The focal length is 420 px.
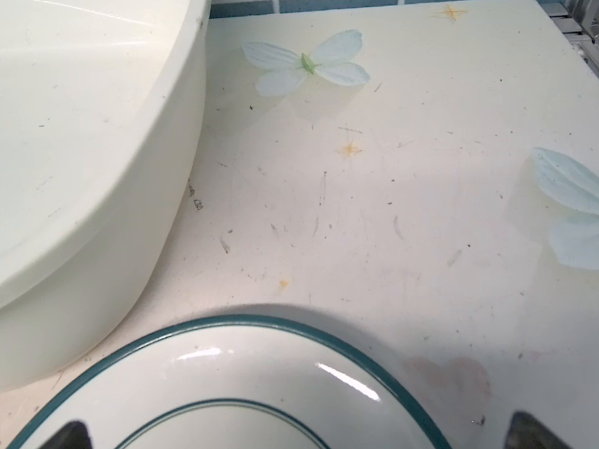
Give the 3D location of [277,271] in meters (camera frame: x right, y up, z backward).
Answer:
(-0.011, -0.022, -0.218)

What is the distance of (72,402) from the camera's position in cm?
17.3

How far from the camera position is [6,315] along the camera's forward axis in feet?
0.414

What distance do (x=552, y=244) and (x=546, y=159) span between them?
6.3 centimetres

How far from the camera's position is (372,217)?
0.236 meters

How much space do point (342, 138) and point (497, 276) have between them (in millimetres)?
122

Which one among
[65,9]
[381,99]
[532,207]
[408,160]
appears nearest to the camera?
[532,207]

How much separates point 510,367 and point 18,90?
1.249 feet

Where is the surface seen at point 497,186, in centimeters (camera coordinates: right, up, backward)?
(11.5, 2.2, -24.6)

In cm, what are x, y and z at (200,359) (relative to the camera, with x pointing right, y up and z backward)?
(-4.4, -5.6, -18.9)

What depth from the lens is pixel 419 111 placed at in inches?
11.41

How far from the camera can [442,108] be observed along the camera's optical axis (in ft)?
0.951

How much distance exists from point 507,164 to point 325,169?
0.361 ft

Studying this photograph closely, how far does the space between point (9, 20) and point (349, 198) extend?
0.340 m

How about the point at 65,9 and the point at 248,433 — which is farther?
the point at 65,9

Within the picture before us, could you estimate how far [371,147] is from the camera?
0.270 m

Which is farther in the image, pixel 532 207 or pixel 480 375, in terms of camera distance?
pixel 532 207

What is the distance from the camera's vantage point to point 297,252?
0.224 meters

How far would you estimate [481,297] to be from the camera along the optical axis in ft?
0.673

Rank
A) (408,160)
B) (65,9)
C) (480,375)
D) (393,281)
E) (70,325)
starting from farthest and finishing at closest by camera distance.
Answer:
(65,9) > (408,160) > (393,281) > (480,375) > (70,325)

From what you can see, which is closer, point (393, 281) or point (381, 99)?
point (393, 281)

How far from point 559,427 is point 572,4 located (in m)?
0.386

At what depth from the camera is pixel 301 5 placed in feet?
1.334
